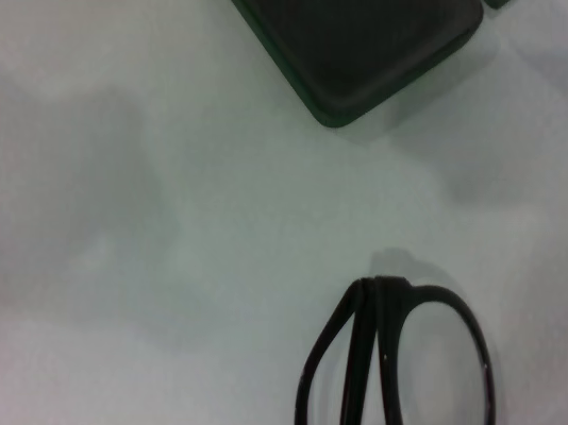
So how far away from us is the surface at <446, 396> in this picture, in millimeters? 205
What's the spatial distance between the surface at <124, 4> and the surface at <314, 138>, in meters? 0.079
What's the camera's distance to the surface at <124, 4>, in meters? 0.221
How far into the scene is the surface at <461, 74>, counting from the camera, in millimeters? 220
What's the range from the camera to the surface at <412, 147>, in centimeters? 21.6
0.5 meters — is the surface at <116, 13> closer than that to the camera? yes
